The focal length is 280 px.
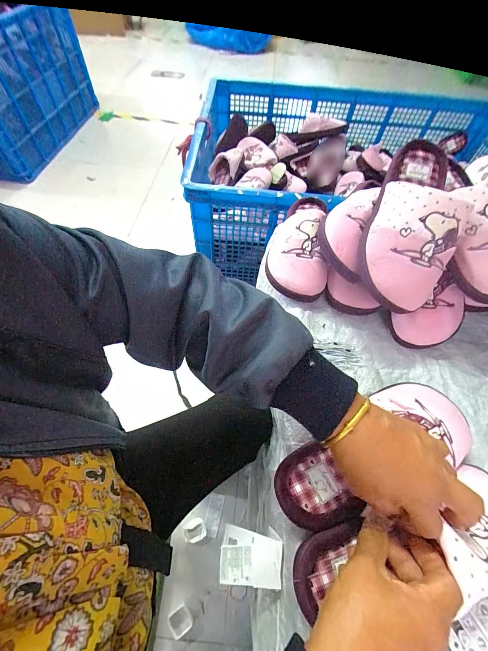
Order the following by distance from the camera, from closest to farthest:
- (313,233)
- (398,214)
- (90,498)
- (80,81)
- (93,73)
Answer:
1. (90,498)
2. (398,214)
3. (313,233)
4. (80,81)
5. (93,73)

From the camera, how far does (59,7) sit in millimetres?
1263

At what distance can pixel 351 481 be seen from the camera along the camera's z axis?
24.6 centimetres

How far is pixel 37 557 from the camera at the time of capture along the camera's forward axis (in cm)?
15.9

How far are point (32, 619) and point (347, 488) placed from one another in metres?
0.266

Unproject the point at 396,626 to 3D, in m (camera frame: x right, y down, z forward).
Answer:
(0.105, 0.206, 0.190)

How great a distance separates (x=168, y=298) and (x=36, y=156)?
68.37 inches

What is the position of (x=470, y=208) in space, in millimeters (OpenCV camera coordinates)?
(270, -140, 331)

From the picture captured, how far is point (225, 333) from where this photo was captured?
0.244 metres

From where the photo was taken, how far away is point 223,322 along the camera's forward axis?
243 mm

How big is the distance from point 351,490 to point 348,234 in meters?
0.318

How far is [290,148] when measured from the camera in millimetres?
1001

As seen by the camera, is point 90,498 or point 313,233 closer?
point 90,498

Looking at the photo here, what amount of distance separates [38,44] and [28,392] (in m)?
1.921

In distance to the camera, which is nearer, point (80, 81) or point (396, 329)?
point (396, 329)

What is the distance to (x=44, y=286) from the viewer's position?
0.174m

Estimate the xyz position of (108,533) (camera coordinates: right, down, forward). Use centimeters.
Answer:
(-10.7, 16.4, 21.9)

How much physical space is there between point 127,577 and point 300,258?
1.403ft

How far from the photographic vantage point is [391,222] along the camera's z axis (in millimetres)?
350

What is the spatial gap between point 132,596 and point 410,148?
62.1cm

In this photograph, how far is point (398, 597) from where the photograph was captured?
205mm

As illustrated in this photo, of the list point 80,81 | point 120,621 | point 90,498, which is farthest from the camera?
point 80,81

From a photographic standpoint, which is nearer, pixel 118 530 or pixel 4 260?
pixel 4 260
